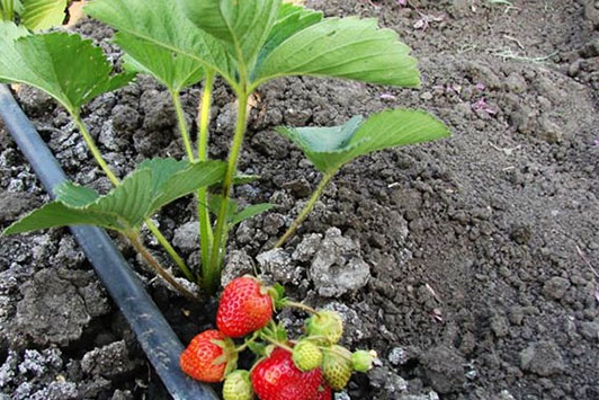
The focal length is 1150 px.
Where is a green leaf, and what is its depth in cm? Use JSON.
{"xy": [123, 197], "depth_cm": 48.8}
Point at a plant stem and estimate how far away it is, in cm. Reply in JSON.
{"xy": [204, 157], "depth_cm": 57.7}
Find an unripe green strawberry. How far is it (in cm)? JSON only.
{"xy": [337, 367], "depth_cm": 51.5}
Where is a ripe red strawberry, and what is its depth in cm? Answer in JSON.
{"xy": [291, 390], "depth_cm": 50.8}
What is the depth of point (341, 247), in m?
0.596
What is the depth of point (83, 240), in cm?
61.5
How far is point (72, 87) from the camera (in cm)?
56.4
